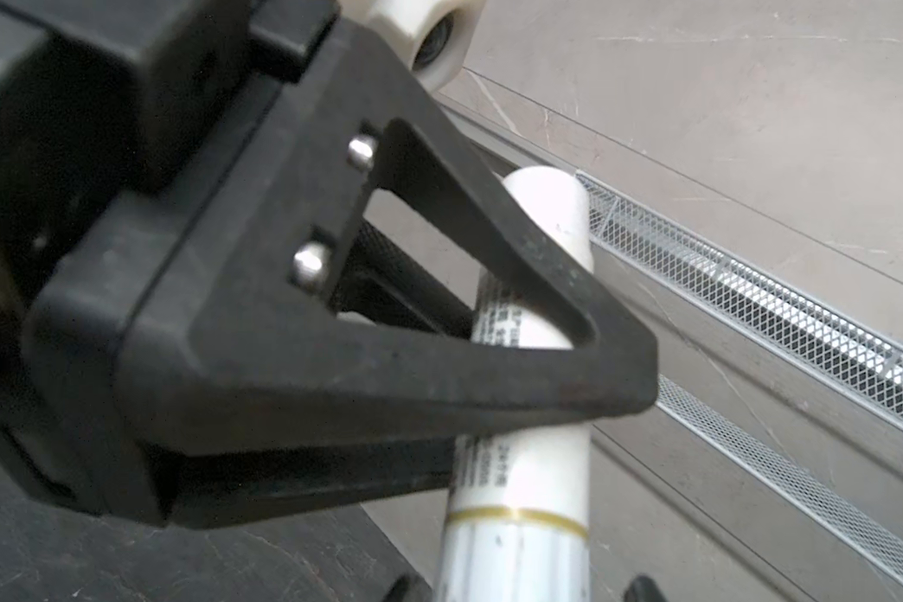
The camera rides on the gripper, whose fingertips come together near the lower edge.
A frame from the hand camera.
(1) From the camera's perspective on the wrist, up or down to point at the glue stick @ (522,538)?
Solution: up
